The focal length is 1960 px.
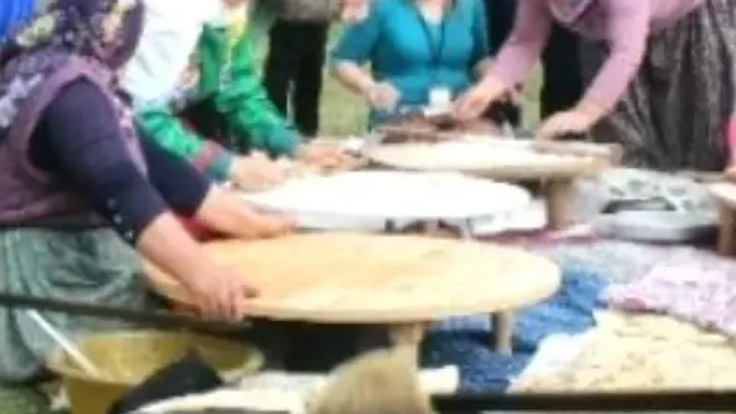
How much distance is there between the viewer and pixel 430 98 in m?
6.57

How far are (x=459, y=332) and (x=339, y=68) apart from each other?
1921 mm

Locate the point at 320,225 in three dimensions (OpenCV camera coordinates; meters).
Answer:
(-0.12, 0.05, 4.93)

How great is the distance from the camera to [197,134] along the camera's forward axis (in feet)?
17.7

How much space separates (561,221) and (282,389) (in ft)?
8.11

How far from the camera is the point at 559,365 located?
453 centimetres

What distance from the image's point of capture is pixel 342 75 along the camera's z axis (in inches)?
260

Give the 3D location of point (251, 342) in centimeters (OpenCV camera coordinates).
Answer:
(-25, 29, 424)

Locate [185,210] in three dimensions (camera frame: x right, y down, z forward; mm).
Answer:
(-403, 9, 4319)

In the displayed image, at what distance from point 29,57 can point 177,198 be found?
51 cm

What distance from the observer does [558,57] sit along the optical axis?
677 centimetres

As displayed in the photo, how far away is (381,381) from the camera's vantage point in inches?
116

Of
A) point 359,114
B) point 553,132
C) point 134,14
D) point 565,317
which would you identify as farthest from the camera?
point 359,114

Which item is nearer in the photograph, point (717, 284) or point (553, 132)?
point (717, 284)

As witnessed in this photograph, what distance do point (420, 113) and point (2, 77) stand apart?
2.65m

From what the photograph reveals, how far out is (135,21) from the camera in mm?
4004

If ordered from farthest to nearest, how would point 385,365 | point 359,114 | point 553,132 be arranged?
point 359,114 > point 553,132 > point 385,365

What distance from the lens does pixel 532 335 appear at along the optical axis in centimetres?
486

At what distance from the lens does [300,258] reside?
13.7 ft

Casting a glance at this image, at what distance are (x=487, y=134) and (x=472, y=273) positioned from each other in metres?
2.32

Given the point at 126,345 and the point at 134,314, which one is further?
the point at 126,345

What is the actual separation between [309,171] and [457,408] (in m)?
2.32

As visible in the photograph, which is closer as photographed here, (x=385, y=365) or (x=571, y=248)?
(x=385, y=365)
